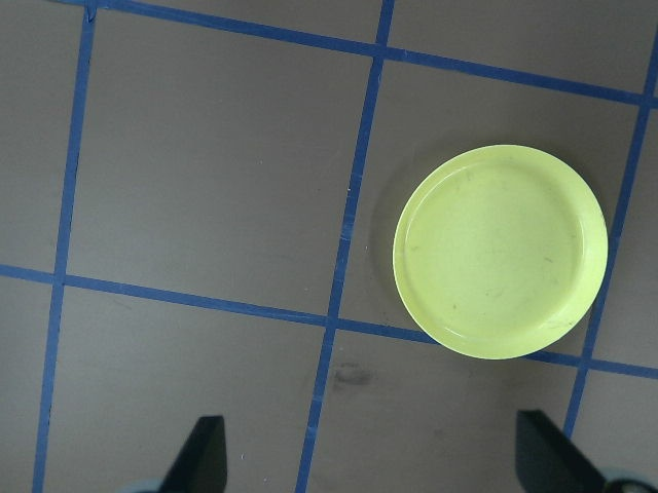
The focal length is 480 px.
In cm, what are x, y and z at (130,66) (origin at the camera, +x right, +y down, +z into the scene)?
(-16.8, -14.9, 39.2)

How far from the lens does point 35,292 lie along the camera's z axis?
1.364 feet

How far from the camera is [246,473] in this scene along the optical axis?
1.448 ft

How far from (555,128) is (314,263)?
23.7 centimetres

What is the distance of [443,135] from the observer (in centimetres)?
40.4

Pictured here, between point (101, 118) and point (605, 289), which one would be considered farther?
point (605, 289)

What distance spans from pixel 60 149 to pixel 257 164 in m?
0.167

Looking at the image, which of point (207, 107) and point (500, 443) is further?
point (500, 443)

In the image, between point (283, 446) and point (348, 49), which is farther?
point (283, 446)

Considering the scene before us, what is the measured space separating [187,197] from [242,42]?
0.449ft

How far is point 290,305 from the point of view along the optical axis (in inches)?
16.58

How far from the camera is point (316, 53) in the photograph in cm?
39.4

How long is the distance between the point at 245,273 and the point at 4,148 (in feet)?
0.747

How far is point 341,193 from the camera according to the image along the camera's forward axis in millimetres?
409

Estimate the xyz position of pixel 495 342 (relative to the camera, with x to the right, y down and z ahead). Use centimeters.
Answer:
(14.3, 8.5, 41.9)

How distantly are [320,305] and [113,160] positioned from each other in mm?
216

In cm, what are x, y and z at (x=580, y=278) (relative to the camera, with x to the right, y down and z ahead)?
(21.5, 2.9, 41.4)

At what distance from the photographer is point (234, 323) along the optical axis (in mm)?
422

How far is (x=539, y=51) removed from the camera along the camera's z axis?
1.301 feet

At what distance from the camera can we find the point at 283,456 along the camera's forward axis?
0.440 meters

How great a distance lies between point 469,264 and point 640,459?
0.836ft
